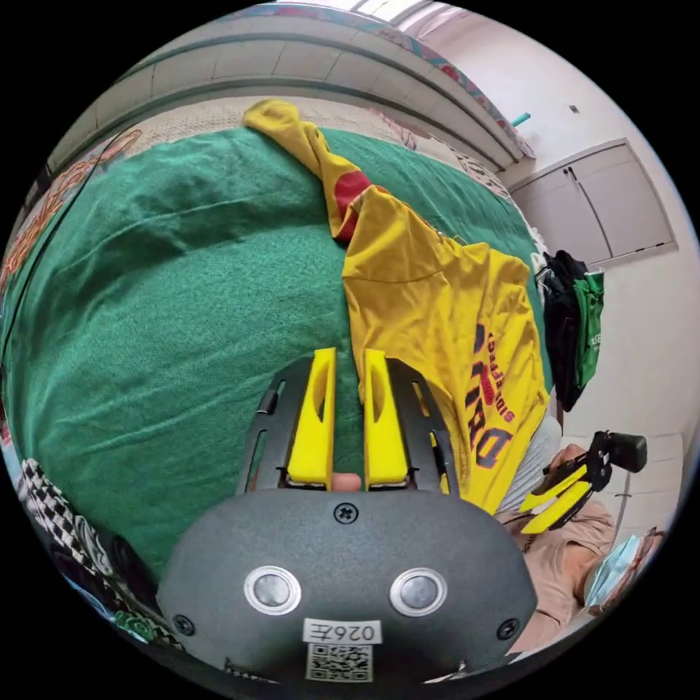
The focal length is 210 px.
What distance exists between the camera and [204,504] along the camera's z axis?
0.12 m

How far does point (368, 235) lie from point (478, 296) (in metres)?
0.21

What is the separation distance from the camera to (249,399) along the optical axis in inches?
6.03

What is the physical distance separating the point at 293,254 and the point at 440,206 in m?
0.30

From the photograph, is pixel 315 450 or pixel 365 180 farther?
pixel 365 180

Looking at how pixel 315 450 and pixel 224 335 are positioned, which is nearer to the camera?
pixel 315 450

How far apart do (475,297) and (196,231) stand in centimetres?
37.1

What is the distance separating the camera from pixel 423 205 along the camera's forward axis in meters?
0.27

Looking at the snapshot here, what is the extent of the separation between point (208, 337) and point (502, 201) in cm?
96.7

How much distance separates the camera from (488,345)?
291mm

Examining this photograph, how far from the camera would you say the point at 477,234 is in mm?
356

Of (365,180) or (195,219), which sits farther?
(365,180)

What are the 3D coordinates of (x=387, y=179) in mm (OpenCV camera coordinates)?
(52, -265, 237)

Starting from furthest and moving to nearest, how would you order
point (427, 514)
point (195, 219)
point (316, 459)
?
point (195, 219), point (316, 459), point (427, 514)

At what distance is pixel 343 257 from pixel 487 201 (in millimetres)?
564

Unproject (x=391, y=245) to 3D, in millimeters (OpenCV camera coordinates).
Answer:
(38, -111, 186)

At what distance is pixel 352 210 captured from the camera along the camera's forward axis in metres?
0.19

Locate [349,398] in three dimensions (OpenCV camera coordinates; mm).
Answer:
(-3, 39, 190)

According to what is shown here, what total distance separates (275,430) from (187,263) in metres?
0.18

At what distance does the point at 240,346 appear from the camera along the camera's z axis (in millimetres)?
155

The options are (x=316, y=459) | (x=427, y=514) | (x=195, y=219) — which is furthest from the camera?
(x=195, y=219)

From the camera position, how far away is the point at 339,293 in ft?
0.65

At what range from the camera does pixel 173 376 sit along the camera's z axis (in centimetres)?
12.8
